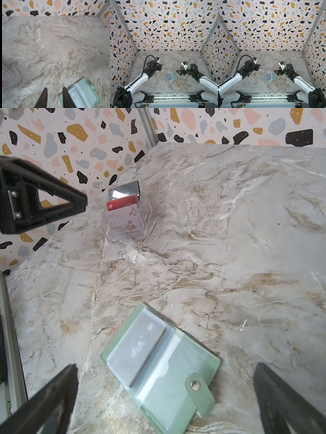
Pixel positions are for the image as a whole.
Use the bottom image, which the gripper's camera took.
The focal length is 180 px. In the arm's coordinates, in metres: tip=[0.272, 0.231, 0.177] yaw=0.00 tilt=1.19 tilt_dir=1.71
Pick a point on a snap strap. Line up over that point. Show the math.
Snap strap: pixel (197, 387)
Spot straight below the gripper: (210, 404)
Gap right in the picture: about -0.010 m
Gap up in the picture: about 0.014 m
Picture right, in the arm's axes = (cos(yaw), sin(yaw)) = (cos(0.00), sin(0.00)) = (1.000, 0.000)
Picture up, in the arm's axes = (-sin(yaw), cos(yaw)) = (0.000, 1.000)
Move = gap right * picture right + gap up * picture up = -0.010 * (1.000, 0.000) + 0.014 * (0.000, 1.000) = (-0.010, 0.014) m
Target = tip + move = (0.272, 0.231) + (-0.010, 0.014) = (0.262, 0.245) m
Distance to move = sqrt((-0.010)^2 + 0.014^2) = 0.017 m
Lined up before the move (within 0.02 m)? 0.017 < 0.02, so yes
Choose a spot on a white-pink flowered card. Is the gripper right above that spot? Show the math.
White-pink flowered card: pixel (125, 221)
Spot straight below the gripper: (210, 404)
Gap right in the picture: about -0.140 m
Gap up in the picture: about 0.340 m
Picture right, in the arm's axes = (cos(yaw), sin(yaw)) = (cos(0.00), sin(0.00)) = (1.000, 0.000)
Picture up, in the arm's axes = (-sin(yaw), cos(yaw)) = (0.000, 1.000)
Move = gap right * picture right + gap up * picture up = -0.140 * (1.000, 0.000) + 0.340 * (0.000, 1.000) = (-0.140, 0.340) m
Target = tip + move = (0.272, 0.231) + (-0.140, 0.340) = (0.132, 0.571) m
Distance to move = sqrt((-0.140)^2 + 0.340^2) = 0.368 m
Lined up (within 0.02 m)? 0.368 >= 0.02, so no
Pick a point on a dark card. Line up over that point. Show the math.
Dark card: pixel (123, 190)
Spot straight below the gripper: (210, 404)
Gap right in the picture: about -0.134 m
Gap up in the picture: about 0.409 m
Picture right, in the arm's axes = (cos(yaw), sin(yaw)) = (cos(0.00), sin(0.00)) = (1.000, 0.000)
Picture up, in the arm's axes = (-sin(yaw), cos(yaw)) = (0.000, 1.000)
Move = gap right * picture right + gap up * picture up = -0.134 * (1.000, 0.000) + 0.409 * (0.000, 1.000) = (-0.134, 0.409) m
Target = tip + move = (0.272, 0.231) + (-0.134, 0.409) = (0.138, 0.640) m
Distance to move = sqrt((-0.134)^2 + 0.409^2) = 0.430 m
Lined up before the move (within 0.02 m)? 0.430 >= 0.02, so no
